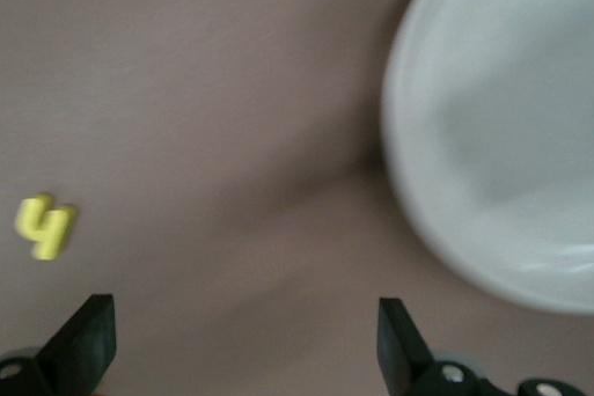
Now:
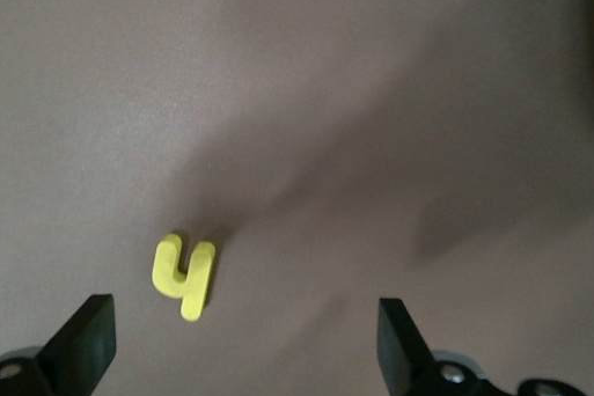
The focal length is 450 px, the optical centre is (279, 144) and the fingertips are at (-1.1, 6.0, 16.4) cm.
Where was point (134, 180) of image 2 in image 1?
[28, 145]
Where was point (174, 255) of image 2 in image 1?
[39, 209]
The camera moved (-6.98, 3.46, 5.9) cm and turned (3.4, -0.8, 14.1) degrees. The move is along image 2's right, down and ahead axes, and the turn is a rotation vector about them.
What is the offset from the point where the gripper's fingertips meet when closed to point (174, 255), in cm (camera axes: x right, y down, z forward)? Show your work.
In image 1: (39, 209)
Lens distortion: small
With the camera's turn undone = (39, 209) rotated by (-3.4, 0.8, -14.1) degrees = (70, 292)
Parallax in x = 70 − 174 = -104 px
Pixels from centre = 70 − 279 = -209 px
Depth = (focal length × move right − pixels from centre × move ahead) / parallax = (450 × (-6.98) − (-209) × 5.9) / (-104) = (-3141 − (-1233.1)) / (-104) = -1907.9 / (-104) = 18.3 cm
Right of the camera = (x − centre x) × depth / focal length = (174 − 279) × 18.3 / 450 = -4.3 cm
Down from the camera = (y − centre y) × depth / focal length = (255 − 144) × 18.3 / 450 = 4.5 cm
Offset = (right, down, depth) − fingertips = (-4.3, 4.5, 18.3) − (-1.1, 6.0, 16.4) = (-3.2, -1.5, 1.9) cm
Between the fingers? no
